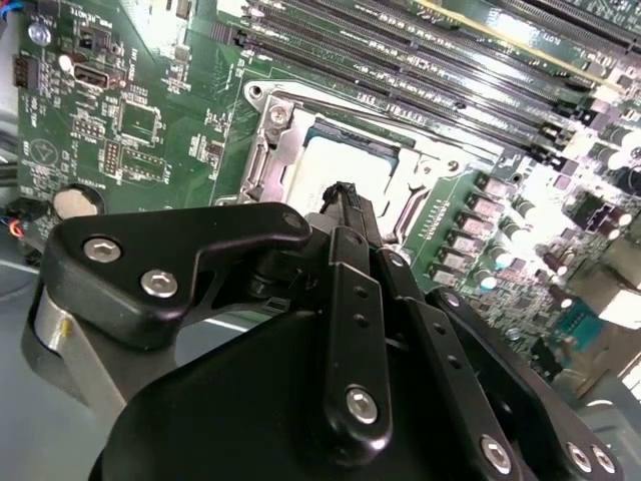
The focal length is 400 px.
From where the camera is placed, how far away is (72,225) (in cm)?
7.6

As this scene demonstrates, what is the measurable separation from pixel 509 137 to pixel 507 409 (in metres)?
0.123

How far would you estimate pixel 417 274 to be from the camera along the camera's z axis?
21.2 cm

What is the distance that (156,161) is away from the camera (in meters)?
0.184

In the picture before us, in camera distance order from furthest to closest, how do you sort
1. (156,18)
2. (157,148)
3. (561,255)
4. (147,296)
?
(561,255) > (157,148) > (156,18) > (147,296)

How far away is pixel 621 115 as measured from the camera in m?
0.174

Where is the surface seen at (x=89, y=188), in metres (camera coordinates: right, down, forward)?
(-0.111, -0.023, 0.190)

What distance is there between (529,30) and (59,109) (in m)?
0.202

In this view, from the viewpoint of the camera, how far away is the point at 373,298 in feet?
0.314

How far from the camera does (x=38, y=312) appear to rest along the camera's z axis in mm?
77

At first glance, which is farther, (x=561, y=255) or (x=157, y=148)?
(x=561, y=255)

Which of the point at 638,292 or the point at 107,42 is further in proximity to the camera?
the point at 638,292

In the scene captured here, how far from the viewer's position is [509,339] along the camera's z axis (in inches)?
9.17

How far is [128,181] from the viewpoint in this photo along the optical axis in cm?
18.9

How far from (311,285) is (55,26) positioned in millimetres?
151

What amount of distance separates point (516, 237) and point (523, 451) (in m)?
0.126

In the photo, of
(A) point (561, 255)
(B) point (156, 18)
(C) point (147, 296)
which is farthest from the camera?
(A) point (561, 255)

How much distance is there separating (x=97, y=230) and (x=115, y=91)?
120 mm

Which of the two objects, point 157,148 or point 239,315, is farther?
point 239,315

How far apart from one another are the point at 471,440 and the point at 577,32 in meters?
0.160

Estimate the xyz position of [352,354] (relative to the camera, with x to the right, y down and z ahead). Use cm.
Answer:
(0.6, 2.2, 7.4)

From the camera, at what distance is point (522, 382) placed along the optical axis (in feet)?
0.318

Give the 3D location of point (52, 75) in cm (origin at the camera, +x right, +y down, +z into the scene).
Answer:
(-11.4, -6.9, 16.7)
